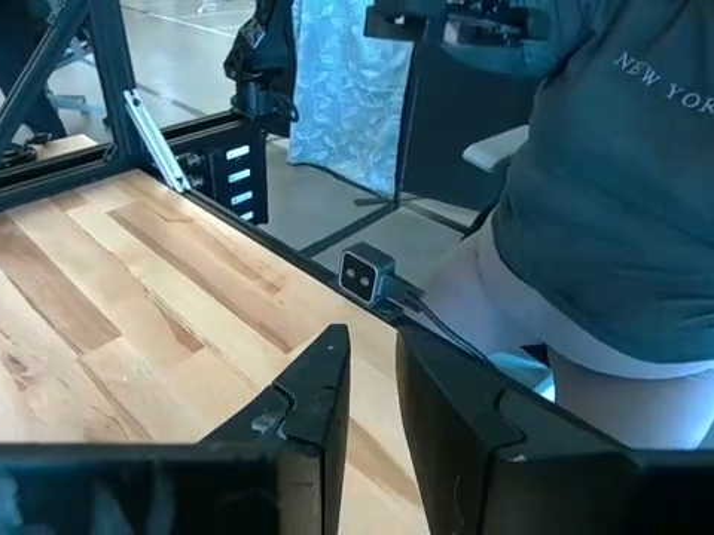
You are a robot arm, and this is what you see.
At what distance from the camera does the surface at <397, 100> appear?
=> 2333 mm
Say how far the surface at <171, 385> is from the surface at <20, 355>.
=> 141 mm
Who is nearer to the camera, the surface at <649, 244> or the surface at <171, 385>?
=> The surface at <171, 385>
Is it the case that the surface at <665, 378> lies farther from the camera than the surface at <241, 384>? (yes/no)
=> Yes
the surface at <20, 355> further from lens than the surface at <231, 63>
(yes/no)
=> No
